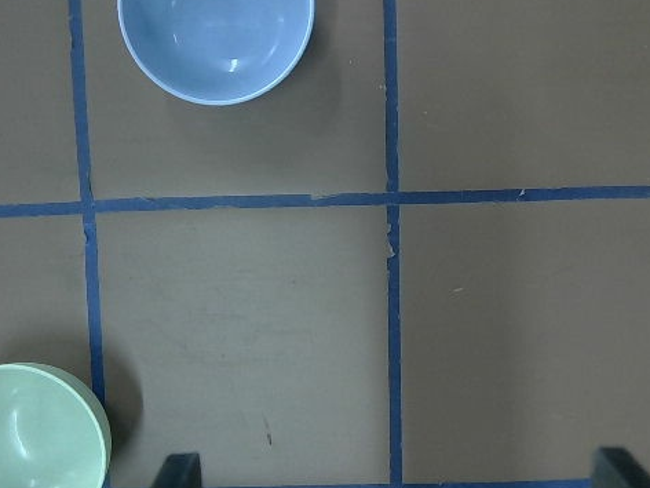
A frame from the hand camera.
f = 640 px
The point at [351, 428] has a depth from the camera of 0.521 m.
The point at [265, 79] and the point at [313, 410] sit about 0.263 m from each other.
The image puts the point at [313, 410] at a depth of 0.521 m.
Measured from the camera, the point at [24, 328] is 0.523 m away.
The distance between the camera and the point at [251, 316] comes out to 0.514 m.
The nearer to the camera, of the point at [265, 79] and the point at [110, 483], is the point at [265, 79].
In camera coordinates, the point at [232, 302] has a depth of 0.513 m.
Straight-line distance, the point at [351, 428] to the point at [110, 483]: 0.205 m.
